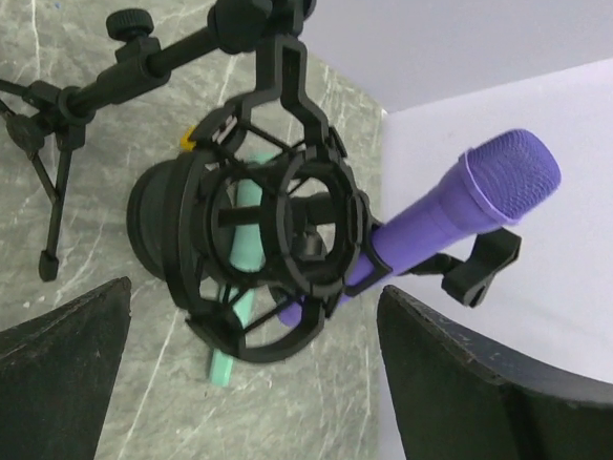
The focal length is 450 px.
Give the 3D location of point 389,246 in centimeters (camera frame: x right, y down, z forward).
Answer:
(5.3, 1.1, 29.8)

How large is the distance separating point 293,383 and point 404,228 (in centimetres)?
31.7

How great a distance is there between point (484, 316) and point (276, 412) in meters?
0.345

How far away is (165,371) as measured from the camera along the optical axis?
15.38 inches

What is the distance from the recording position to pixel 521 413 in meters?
0.066

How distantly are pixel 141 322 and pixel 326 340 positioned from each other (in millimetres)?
288

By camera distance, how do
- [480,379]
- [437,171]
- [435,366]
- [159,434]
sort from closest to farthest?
[480,379] < [435,366] < [159,434] < [437,171]

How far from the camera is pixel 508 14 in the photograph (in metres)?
0.549

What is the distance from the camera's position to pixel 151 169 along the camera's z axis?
38.6cm

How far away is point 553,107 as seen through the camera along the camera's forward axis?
664mm

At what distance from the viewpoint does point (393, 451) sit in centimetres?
70.4

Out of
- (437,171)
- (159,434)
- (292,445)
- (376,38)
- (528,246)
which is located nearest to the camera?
(159,434)

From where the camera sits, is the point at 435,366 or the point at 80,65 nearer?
the point at 435,366

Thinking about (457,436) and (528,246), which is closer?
(457,436)

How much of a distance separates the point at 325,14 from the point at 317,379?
0.448 metres

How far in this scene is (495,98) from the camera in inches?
27.99

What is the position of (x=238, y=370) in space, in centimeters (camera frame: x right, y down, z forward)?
(-7.1, 14.6, 46.5)

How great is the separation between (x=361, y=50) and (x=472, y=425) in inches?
23.99

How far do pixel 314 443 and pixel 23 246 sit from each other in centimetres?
41.9

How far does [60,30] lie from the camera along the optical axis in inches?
13.20

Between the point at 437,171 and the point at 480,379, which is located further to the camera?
the point at 437,171

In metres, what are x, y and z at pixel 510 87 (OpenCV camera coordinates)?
(0.303, -0.212, 0.701)

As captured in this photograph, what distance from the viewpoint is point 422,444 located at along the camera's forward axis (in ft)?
0.344
